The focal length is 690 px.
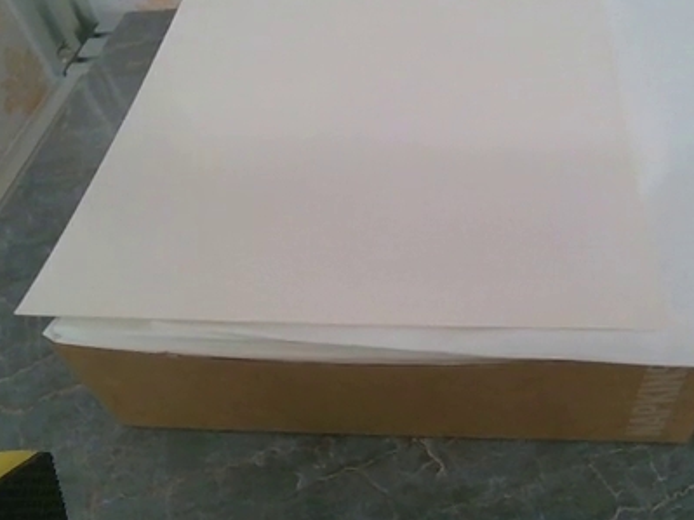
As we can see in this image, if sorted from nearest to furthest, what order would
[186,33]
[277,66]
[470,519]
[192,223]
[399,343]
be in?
[399,343] < [470,519] < [192,223] < [277,66] < [186,33]

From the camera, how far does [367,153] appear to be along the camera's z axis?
249 millimetres

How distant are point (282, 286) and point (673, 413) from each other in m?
0.13

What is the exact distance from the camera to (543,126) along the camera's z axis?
0.24 m

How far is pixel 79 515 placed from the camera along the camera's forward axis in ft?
0.80

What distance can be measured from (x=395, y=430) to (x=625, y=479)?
77 mm

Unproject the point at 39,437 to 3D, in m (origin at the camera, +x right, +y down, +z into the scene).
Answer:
(-0.116, 0.067, 0.268)

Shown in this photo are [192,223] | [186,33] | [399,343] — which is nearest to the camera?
[399,343]

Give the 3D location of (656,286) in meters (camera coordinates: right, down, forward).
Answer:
(0.090, 0.008, 0.193)

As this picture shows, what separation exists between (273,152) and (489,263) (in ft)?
0.32

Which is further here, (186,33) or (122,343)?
(186,33)

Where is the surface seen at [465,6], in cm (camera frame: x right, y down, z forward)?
(5.3, -11.4, 29.9)

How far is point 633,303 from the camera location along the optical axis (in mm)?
191

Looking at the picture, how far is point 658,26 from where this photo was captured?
27.2 cm

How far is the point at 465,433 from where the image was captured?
0.764 feet

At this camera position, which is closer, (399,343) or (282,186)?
(399,343)

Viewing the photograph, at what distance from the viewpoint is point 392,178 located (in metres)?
0.24

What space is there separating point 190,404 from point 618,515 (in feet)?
0.47

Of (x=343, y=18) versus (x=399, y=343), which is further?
(x=343, y=18)

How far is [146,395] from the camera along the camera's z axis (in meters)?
0.24

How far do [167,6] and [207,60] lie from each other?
8.85 inches

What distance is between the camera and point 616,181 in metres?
0.22

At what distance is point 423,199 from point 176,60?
0.479 feet
